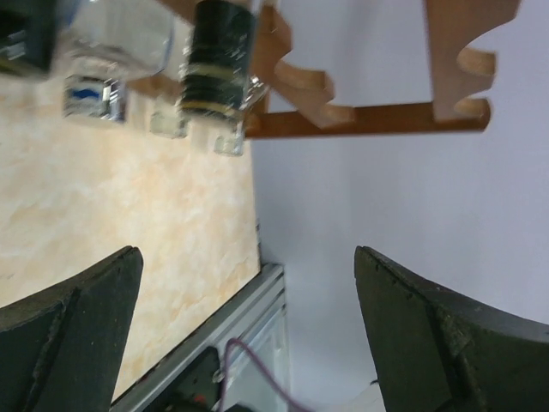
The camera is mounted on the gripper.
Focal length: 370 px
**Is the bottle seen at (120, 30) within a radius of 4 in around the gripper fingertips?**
No.

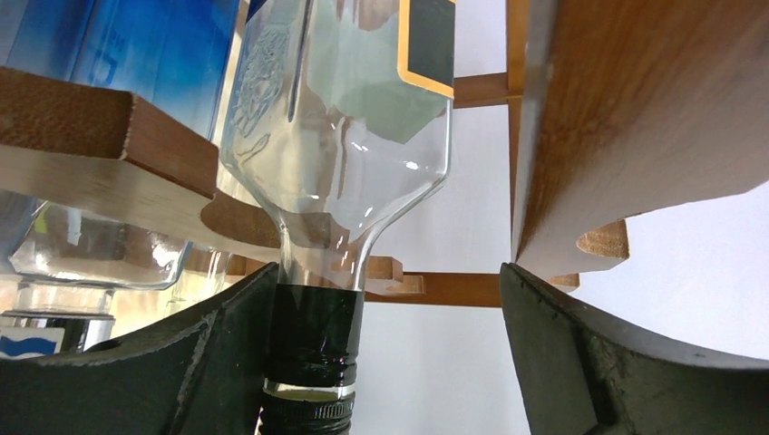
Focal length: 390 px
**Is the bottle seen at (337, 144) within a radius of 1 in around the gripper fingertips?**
No.

